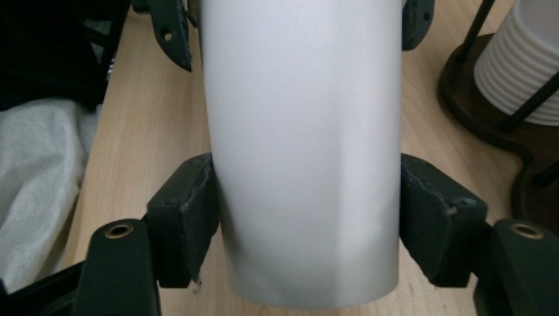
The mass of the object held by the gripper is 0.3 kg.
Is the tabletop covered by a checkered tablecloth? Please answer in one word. No
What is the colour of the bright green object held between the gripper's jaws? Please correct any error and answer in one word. White
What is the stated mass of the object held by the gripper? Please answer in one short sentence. The stated mass of the held object is 0.3 kg.
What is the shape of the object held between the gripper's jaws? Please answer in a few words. Roughly a cylinder
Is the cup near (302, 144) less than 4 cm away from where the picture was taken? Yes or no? no
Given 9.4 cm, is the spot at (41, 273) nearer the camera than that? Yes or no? no
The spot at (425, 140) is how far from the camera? 19.6 cm
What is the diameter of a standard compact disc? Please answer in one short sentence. A standard compact disc has a diameter of 12 centimetres.
